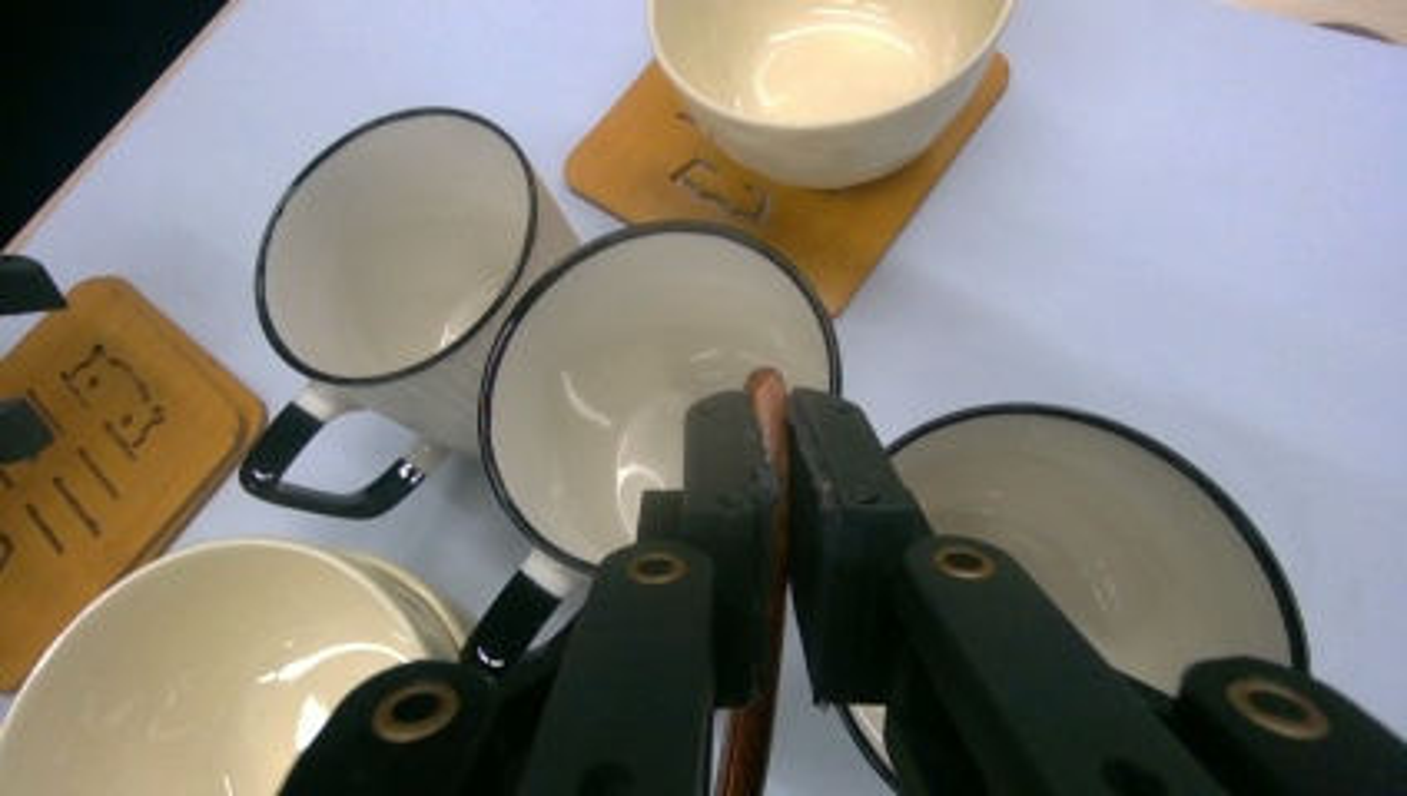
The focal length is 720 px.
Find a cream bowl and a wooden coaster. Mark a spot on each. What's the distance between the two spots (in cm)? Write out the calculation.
Cream bowl: pixel (824, 84), depth ≈ 28.5 cm
Wooden coaster: pixel (648, 167), depth ≈ 30.5 cm
Difference across the image ≈ 7.6 cm
Depth difference = 30.5 - 28.5 = 2.0 cm
Straight-line distance = √(difference across the image² + depth difference²) = √(7.6² + 2.0²) = 7.9 cm
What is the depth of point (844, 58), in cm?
28.6
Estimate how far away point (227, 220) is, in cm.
35.1
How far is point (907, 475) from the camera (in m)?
0.169
